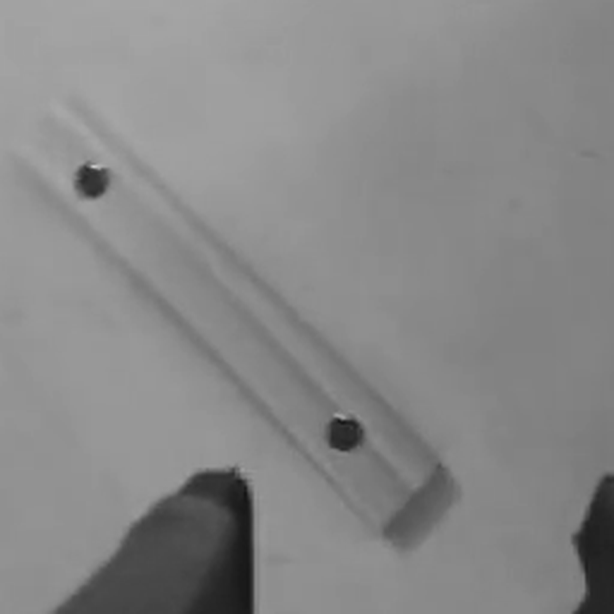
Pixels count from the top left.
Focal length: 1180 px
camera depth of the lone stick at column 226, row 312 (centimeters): 24.2
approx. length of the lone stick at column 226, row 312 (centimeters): 11.7
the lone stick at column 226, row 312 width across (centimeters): 1.8
